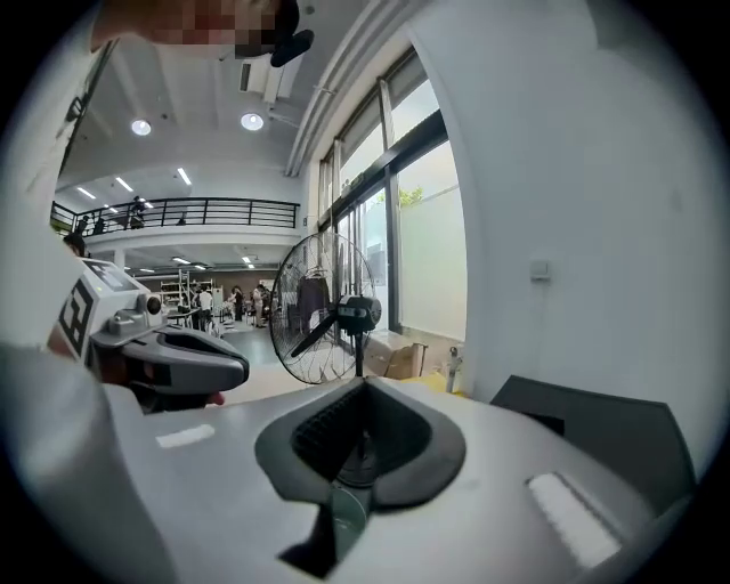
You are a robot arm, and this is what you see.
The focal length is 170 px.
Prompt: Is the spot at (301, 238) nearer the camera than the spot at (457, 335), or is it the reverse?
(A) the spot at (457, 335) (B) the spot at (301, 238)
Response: A

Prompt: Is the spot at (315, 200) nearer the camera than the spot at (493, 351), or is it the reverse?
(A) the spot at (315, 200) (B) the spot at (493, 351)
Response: B

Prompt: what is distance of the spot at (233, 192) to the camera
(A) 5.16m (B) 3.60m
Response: B

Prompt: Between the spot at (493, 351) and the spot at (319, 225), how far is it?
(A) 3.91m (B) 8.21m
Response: A

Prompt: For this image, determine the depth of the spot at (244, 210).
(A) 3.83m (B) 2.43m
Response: A

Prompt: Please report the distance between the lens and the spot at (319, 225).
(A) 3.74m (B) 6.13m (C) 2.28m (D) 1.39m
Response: A

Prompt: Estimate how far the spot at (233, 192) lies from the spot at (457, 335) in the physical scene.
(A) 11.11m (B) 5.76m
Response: B

